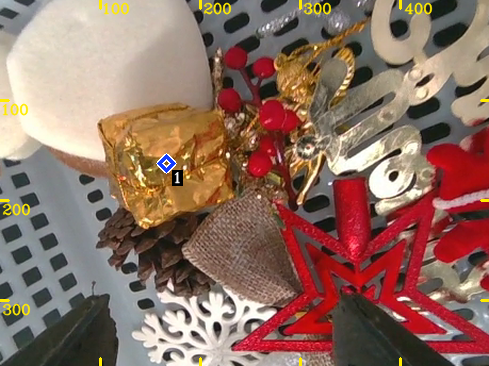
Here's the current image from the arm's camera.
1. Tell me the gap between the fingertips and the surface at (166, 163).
around 2.1 inches
